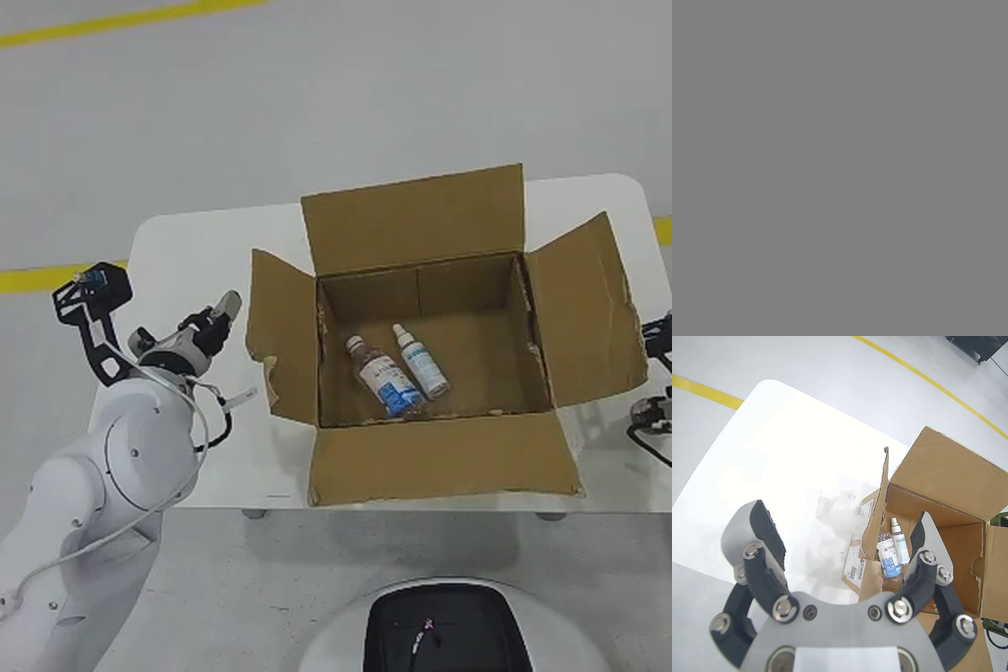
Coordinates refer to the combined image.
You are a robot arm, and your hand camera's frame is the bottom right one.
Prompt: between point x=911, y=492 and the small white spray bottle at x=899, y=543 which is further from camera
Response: Probably the small white spray bottle at x=899, y=543.

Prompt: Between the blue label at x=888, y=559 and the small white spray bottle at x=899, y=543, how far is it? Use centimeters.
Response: Close to 7.1 centimeters.

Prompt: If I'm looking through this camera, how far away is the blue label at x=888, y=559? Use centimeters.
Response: 37.9 centimeters.

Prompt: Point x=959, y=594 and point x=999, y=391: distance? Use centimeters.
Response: It comes to 399.0 centimeters.

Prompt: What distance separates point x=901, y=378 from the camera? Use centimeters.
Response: Somewhere near 162.2 centimeters.

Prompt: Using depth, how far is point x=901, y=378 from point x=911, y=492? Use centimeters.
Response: Roughly 196.8 centimeters.

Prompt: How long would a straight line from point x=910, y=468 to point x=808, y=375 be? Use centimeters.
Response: It's about 151.4 centimeters.

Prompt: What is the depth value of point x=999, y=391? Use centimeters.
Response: I'd say 237.5 centimeters.

